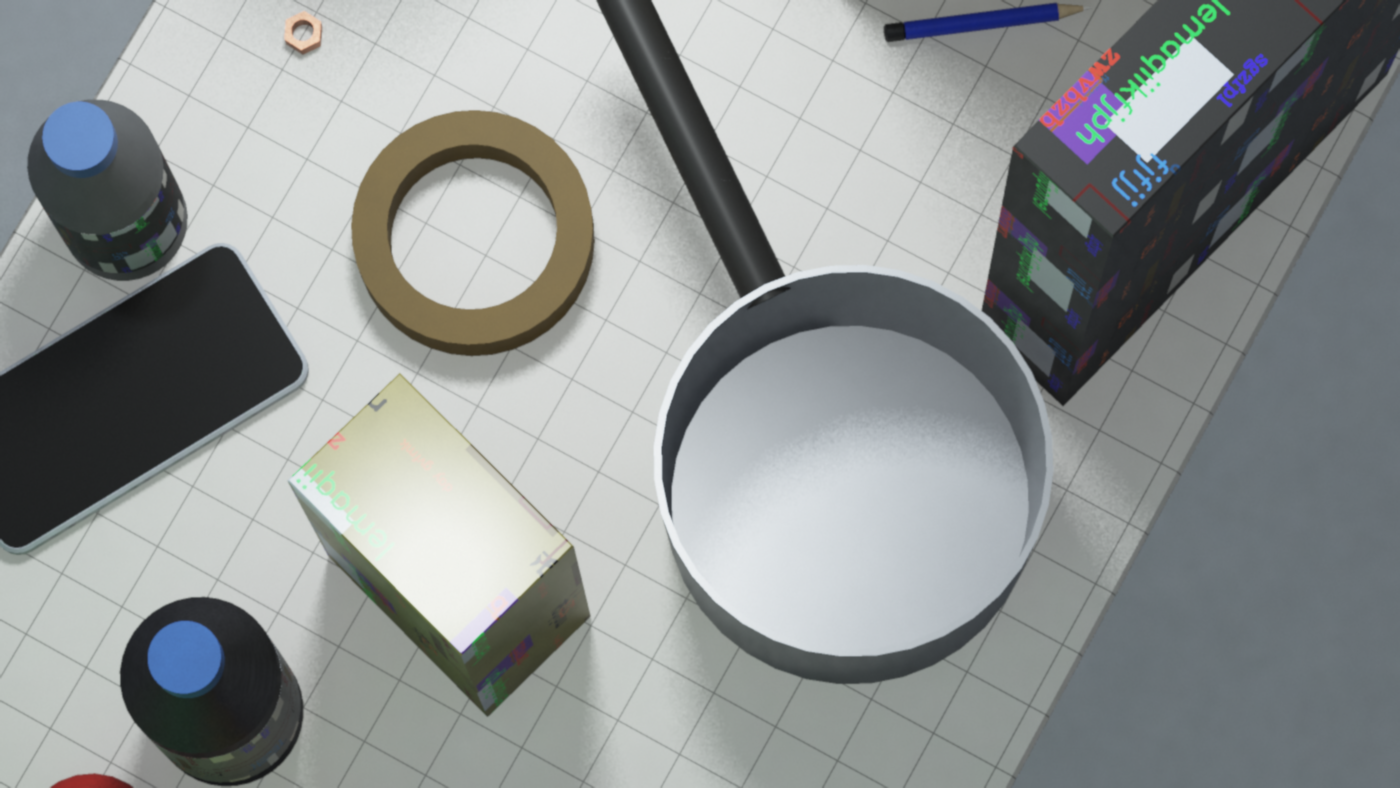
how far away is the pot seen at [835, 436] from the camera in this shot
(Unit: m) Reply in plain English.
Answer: 2.02 meters from the camera.
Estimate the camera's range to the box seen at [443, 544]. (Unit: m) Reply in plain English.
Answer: 1.83 meters.
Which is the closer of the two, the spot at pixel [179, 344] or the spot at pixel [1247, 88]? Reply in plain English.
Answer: Closer: the spot at pixel [1247, 88]
